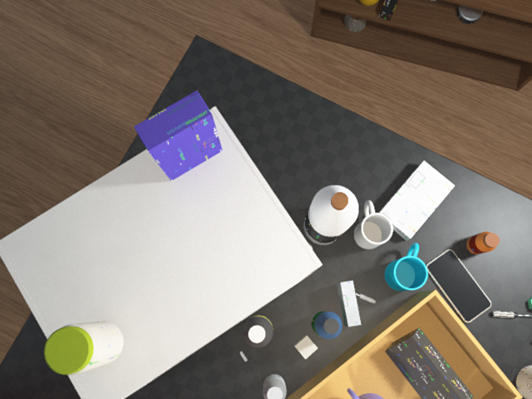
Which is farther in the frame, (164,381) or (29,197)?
(29,197)

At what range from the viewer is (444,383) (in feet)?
3.71

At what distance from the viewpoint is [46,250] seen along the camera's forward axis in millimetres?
832

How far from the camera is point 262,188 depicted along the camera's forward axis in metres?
0.85

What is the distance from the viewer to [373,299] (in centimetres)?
123.6

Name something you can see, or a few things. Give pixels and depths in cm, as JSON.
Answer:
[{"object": "bottle", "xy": [327, 324], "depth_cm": 107.9}, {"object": "box", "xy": [180, 135], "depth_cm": 70.2}]

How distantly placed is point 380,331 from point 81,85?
162.0 centimetres

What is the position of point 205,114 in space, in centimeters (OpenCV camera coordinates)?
(-7.5, -10.6, 69.6)

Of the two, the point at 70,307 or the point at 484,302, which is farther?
the point at 484,302

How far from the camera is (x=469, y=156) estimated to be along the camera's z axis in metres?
2.16

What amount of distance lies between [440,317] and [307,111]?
1.815 ft

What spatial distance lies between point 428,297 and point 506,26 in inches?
51.58

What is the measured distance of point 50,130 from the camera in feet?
7.17

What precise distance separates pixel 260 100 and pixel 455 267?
59.0 centimetres

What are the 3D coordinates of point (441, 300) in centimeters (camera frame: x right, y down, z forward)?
(35.4, 20.3, 112.4)

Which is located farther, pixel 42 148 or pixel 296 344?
pixel 42 148

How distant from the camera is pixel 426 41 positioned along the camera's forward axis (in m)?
2.23

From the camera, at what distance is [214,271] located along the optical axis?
825mm
